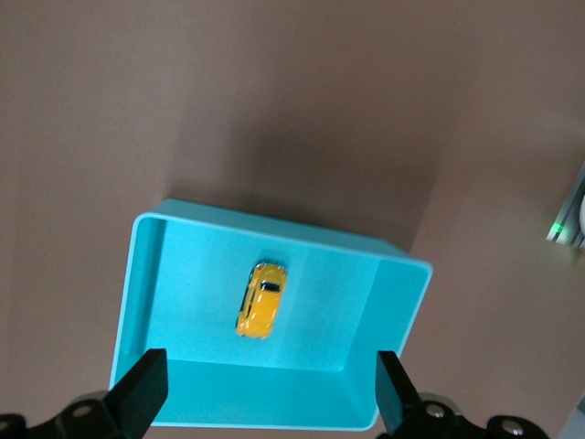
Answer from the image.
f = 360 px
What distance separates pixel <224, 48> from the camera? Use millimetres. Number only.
381
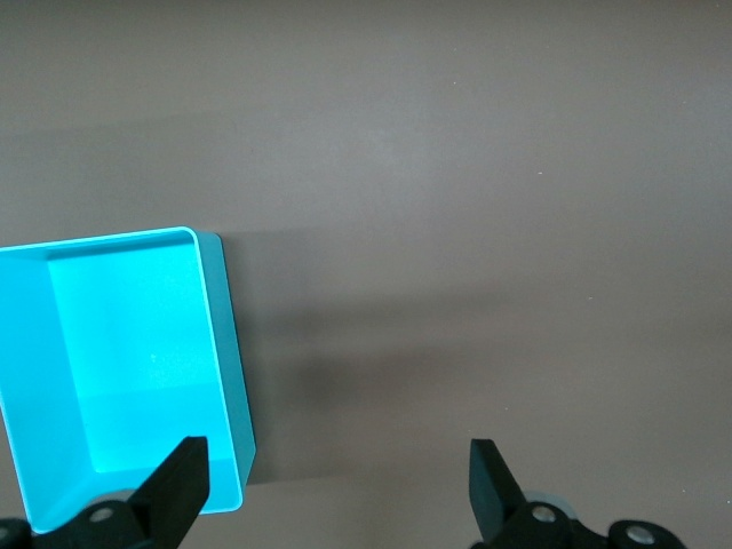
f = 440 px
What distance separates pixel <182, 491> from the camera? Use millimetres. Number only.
129
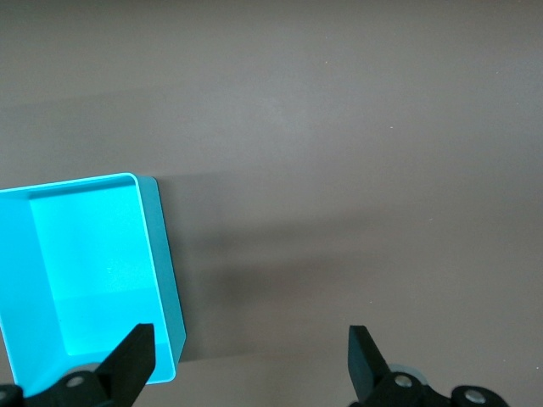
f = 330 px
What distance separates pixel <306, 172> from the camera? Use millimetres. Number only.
558
